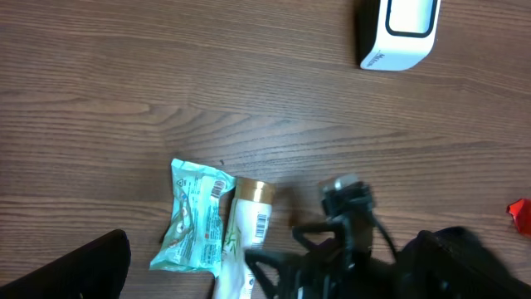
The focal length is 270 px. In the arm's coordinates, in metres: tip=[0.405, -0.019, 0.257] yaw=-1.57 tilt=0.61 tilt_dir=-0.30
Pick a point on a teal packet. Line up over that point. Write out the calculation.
Teal packet: pixel (194, 204)
Where the gripper would land: (224, 201)
Offset right in the picture ≈ -0.036 m
Offset up in the picture ≈ -0.002 m
Picture right, in the arm's axes = (cos(yaw), sin(yaw)) = (cos(-1.57), sin(-1.57)) = (0.001, -1.000)
Picture up, in the arm's axes = (-sin(yaw), cos(yaw)) = (1.000, 0.001)
Move = offset right × picture right + offset up × picture up = -0.036 × (0.001, -1.000) + (-0.002) × (1.000, 0.001) = (-0.002, 0.036) m
Target = tip + move = (0.405, -0.019) + (-0.002, 0.036) = (0.403, 0.017) m
Distance to move = √((-0.002)² + 0.036²) = 0.036 m
Lined up before moving (within 0.02 m)? 0.036 ≥ 0.02, so no
